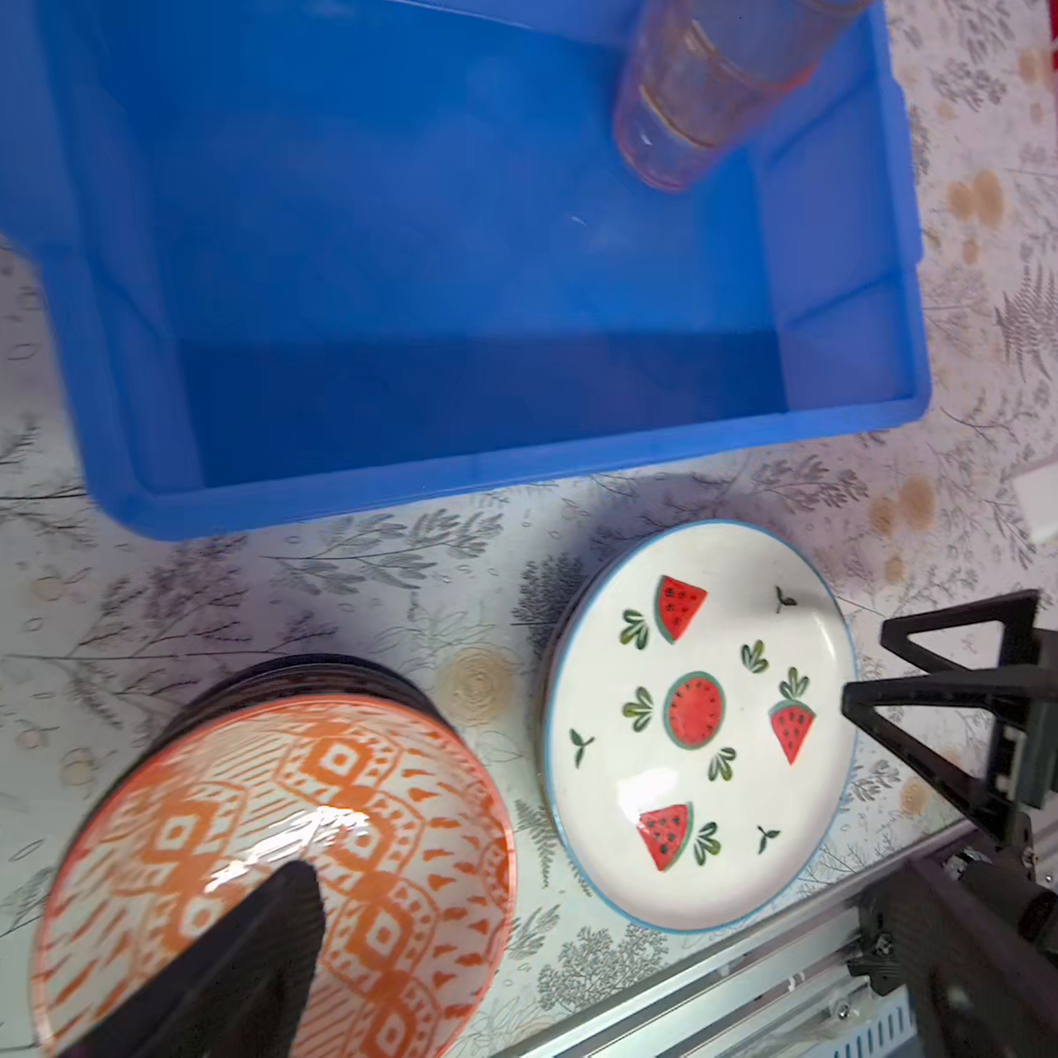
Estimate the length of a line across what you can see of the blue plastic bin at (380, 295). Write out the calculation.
Real span ≈ 36.4 cm
Edge pixels: (41, 270), (917, 220)
Span in the image = sqrt((917 - 41)^2 + (270 - 220)^2) = 877 px
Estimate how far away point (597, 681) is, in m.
0.309
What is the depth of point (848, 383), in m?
0.353
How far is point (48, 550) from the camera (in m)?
0.234
